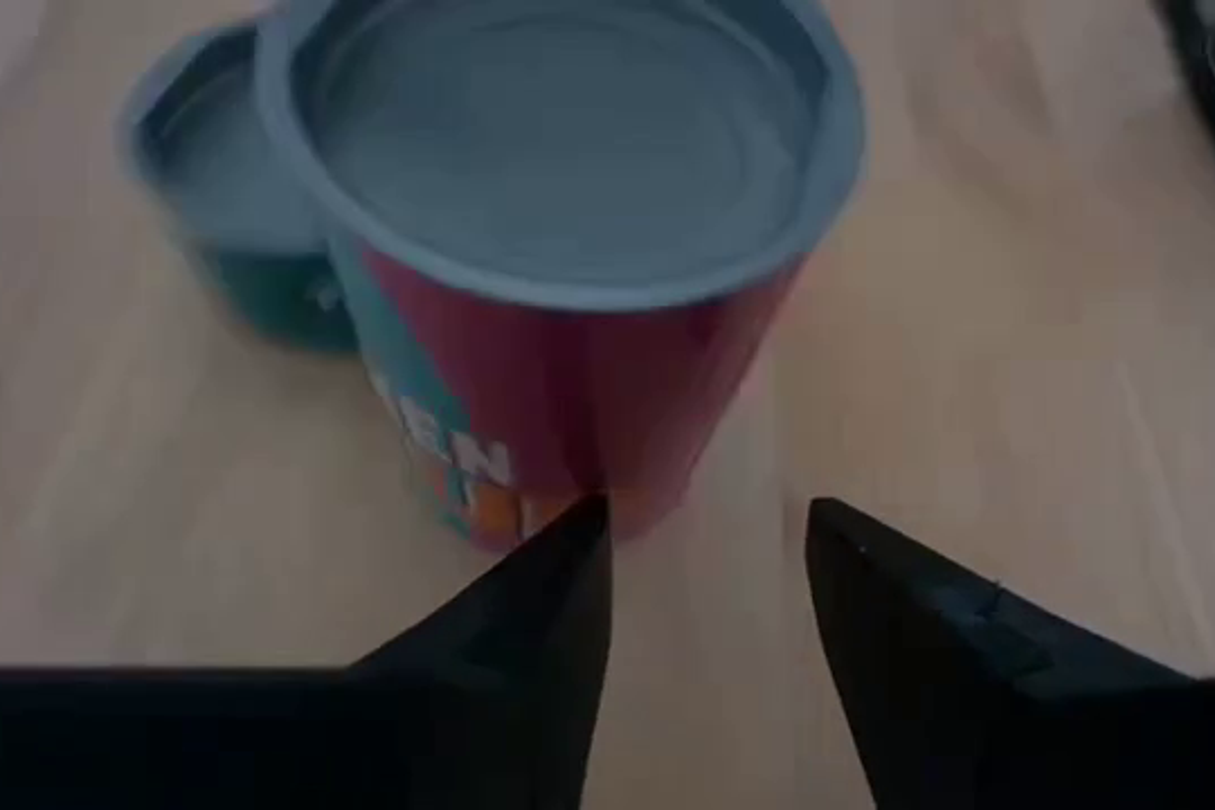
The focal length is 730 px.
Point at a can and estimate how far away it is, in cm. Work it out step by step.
Position in the image: (203, 158)
Edge pixels: (176, 46), (273, 339)
Apparent size = sqrt((273 - 176)^2 + (339 - 46)^2) = 309 px
Actual size ≈ 5.6 cm
Depth = focal length * actual size / apparent size = 730 * 5.6 / 309 = 13.2 cm
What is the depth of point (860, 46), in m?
0.23
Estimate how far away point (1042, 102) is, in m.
0.23
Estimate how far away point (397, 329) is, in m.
0.08
